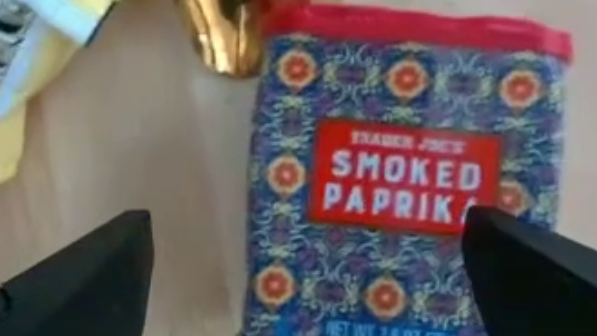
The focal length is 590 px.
What is the depth value of the spot at pixel [100, 260]? Answer in a sentence.

It's about 8.2 cm away.

Let me know the depth of the spot at pixel [530, 97]. Tell me briefly.

About 12.0 cm.

Estimate the true distance between the spot at pixel [156, 293] and the spot at pixel [302, 118]. Answer in a sentence.

It comes to 7.5 cm.

Which object has the greater depth, the spot at pixel [302, 118] or the spot at pixel [91, 69]? Answer in a sentence.

The spot at pixel [91, 69] is further away.

